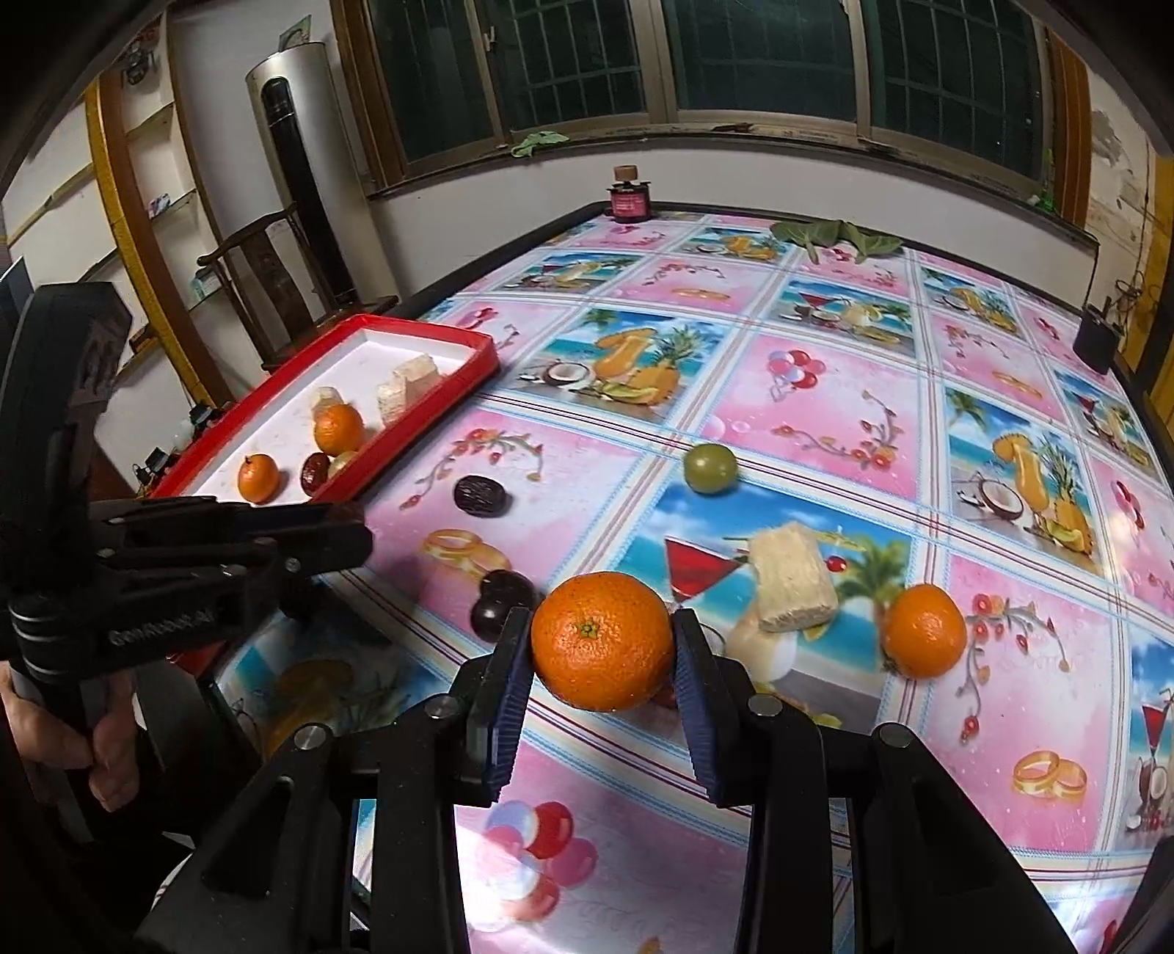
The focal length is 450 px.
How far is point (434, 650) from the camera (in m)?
0.175
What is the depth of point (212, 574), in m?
0.089
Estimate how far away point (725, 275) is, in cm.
39.0
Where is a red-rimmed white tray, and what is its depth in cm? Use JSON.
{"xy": [356, 356], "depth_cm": 36.9}
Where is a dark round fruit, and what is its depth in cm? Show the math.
Position in the image: (478, 494)
Opposite edges: (453, 496), (508, 496)
Span in the image = 508 − 453 = 55 px
Physical span ≈ 2.8 cm
Distance from the camera = focal length × physical span ÷ span in the image = 450 × 2.8 ÷ 55 = 22.9 cm
